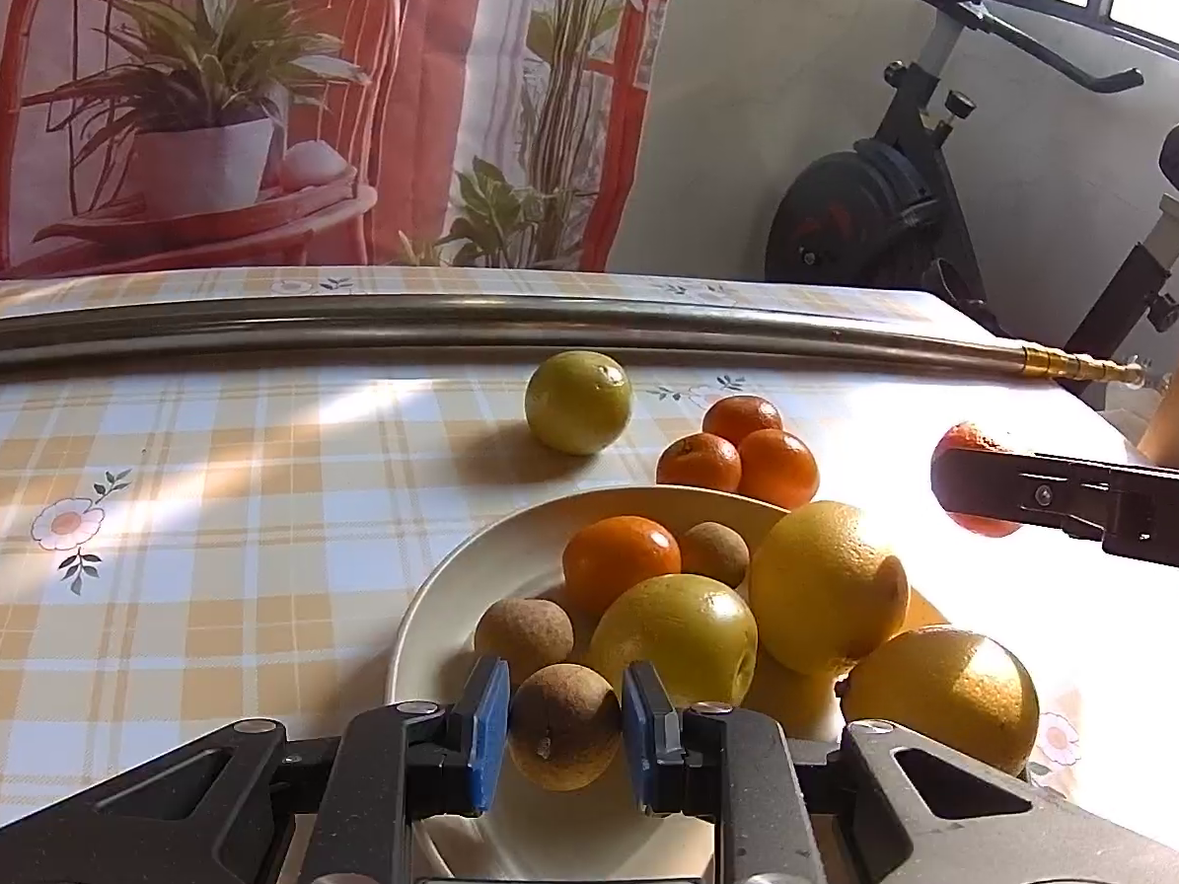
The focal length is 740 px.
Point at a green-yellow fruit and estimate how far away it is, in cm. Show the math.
Pixel: (579, 404)
Edges: (523, 403), (633, 403)
Span in pixels = 633 - 523 = 110 px
Actual span: about 4.8 cm
Distance = focal length * actual span / span in pixels = 740 * 4.8 / 110 = 32.3 cm
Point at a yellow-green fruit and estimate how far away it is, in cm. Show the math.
Pixel: (673, 636)
Edges: (595, 628), (757, 649)
Span in pixels = sqrt((757 - 595)^2 + (649 - 628)^2) = 163 px
Actual span: about 4.5 cm
Distance = focal length * actual span / span in pixels = 740 * 4.5 / 163 = 20.4 cm
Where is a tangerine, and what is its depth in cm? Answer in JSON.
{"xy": [622, 561], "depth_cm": 22.7}
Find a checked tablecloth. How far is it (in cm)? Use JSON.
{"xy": [81, 572], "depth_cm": 22.0}
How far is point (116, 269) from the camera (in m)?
0.546
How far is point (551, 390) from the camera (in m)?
0.310
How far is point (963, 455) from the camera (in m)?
0.187
